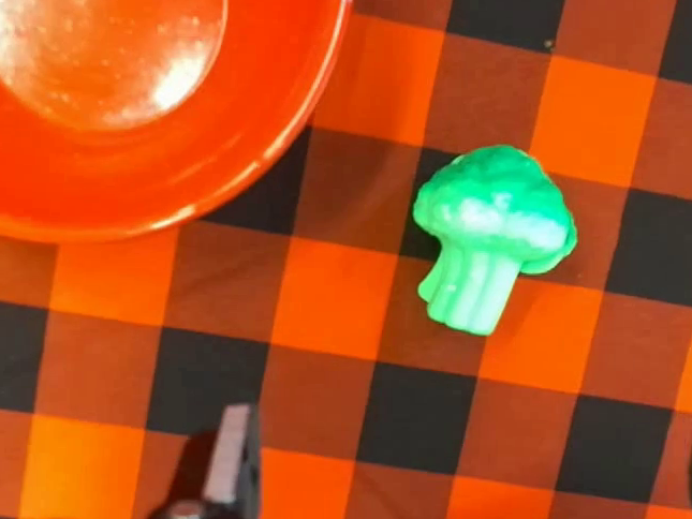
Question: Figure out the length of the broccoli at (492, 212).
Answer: 6.2 centimeters

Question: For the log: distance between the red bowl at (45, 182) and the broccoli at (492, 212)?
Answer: 14.4 centimeters

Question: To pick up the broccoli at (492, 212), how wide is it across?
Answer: 4.3 centimeters

